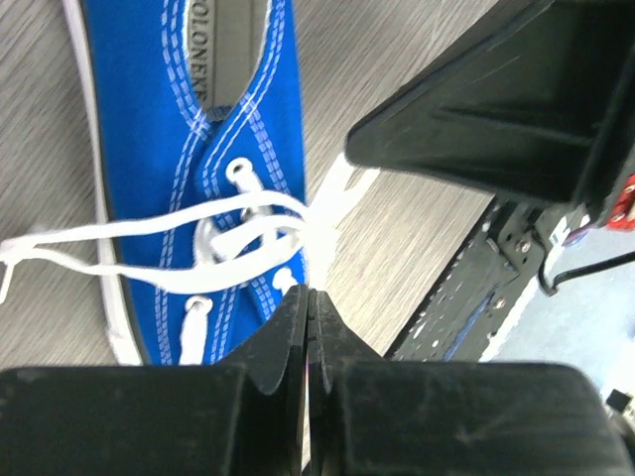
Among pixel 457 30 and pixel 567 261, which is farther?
pixel 567 261

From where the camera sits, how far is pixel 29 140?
0.156m

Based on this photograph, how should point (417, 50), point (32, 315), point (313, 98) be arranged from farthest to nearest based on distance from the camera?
point (417, 50) > point (313, 98) > point (32, 315)

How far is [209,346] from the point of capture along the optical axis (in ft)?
0.575

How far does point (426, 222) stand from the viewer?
0.295 metres

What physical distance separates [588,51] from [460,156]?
4.7 centimetres

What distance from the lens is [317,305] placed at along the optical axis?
11.6cm

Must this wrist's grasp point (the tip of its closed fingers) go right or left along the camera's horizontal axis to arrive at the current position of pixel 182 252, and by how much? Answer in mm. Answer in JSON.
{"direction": "left", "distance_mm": 44}

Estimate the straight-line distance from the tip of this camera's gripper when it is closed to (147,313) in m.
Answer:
0.066

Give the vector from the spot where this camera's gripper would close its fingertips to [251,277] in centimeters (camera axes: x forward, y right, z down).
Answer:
(1.4, -2.0, -0.4)

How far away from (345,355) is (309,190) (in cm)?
15.8

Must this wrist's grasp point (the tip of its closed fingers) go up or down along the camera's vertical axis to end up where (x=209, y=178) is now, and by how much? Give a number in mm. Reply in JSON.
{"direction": "up", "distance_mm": 39}

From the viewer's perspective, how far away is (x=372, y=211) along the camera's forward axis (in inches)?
10.38

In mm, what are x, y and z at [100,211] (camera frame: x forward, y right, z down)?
(164, -84, -10)

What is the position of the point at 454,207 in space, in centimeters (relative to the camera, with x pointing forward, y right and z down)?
(30.7, 9.8, -2.2)

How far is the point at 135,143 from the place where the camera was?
0.440 ft

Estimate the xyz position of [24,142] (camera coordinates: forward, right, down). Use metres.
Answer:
(0.156, -0.108, -0.035)

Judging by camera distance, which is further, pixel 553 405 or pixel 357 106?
pixel 357 106

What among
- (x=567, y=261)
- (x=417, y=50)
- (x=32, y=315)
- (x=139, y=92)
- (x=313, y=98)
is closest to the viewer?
(x=139, y=92)

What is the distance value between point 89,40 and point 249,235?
81mm

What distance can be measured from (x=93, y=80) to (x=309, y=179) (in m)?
0.116

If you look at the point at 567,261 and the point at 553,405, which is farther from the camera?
the point at 567,261

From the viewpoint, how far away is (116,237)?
0.155m

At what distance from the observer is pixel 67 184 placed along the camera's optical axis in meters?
0.168

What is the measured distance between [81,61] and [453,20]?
0.670 feet

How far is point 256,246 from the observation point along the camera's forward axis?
0.534 ft
